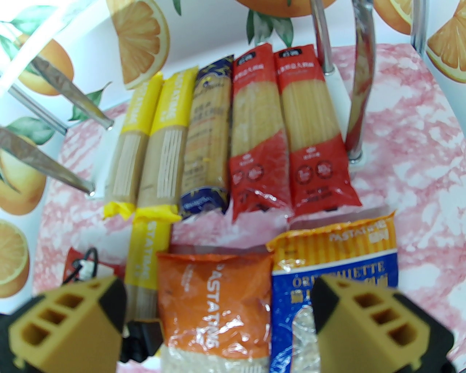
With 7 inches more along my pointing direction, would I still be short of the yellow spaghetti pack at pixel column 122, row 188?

Yes.

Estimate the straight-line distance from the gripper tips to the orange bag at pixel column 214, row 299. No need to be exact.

Around 8 inches.

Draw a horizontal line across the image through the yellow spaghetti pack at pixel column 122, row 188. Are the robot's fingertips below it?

Yes.

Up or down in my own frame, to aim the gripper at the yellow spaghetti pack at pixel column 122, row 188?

Down.

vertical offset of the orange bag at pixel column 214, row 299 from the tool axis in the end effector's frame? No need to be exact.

7 inches down.

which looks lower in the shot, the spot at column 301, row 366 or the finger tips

The spot at column 301, row 366.

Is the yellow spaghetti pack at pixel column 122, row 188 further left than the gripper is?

Yes.

